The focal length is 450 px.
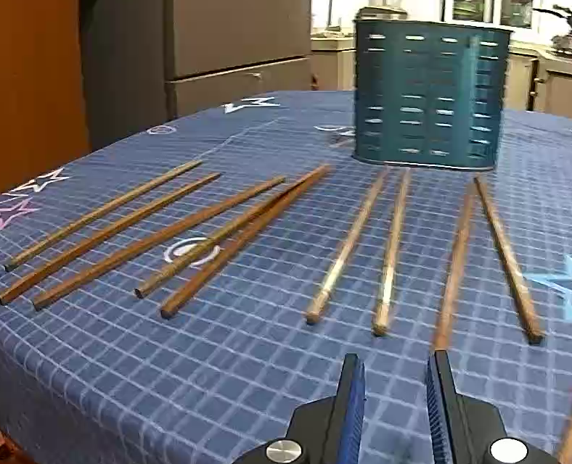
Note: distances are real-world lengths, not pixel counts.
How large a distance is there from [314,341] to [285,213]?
0.484 ft

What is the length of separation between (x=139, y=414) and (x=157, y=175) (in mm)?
312

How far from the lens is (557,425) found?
5.20 inches

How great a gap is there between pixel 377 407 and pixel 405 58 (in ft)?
1.054

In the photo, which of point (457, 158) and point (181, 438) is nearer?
point (181, 438)

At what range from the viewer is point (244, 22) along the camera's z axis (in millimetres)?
1037

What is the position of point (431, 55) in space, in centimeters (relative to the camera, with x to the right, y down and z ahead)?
(12.4, -16.1, 36.5)

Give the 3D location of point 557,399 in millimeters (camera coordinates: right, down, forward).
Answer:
(104, 67, 144)

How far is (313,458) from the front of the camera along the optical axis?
76 mm

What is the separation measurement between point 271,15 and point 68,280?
1.049 metres

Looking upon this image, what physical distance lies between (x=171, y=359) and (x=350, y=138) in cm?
38.7

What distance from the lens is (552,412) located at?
0.454 ft

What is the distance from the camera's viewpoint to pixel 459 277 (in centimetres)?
22.7

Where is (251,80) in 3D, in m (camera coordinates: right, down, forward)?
(-0.101, -0.388, 1.111)

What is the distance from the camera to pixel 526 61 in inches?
95.39

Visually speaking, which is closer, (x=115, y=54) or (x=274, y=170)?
(x=274, y=170)

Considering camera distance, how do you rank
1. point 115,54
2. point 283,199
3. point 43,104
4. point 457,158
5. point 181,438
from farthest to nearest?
point 115,54 > point 43,104 > point 457,158 > point 283,199 > point 181,438

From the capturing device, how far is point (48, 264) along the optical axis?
0.274m

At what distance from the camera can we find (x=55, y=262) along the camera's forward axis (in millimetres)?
277

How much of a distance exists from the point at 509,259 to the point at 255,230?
16.3 cm

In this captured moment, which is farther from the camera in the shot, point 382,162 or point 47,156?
point 47,156

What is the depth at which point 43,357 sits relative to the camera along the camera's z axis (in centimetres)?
19.5

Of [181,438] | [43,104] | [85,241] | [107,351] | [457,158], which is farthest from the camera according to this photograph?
[43,104]
